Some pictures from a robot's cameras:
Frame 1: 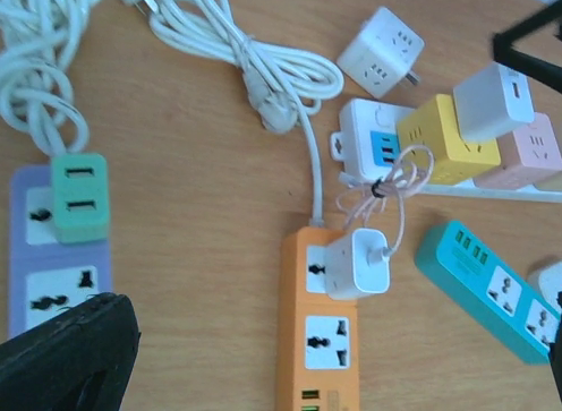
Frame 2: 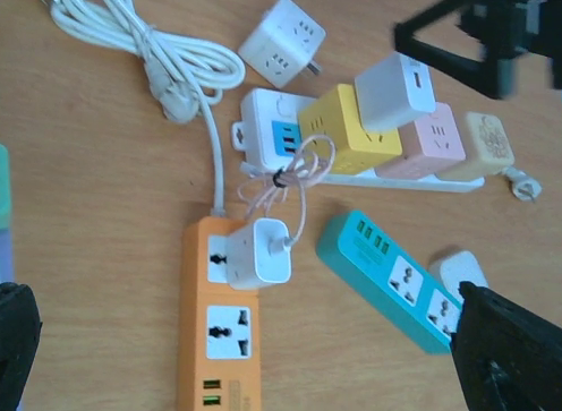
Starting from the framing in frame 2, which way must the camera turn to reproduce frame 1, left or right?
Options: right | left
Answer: left
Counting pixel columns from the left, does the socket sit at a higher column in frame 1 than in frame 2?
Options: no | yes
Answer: yes
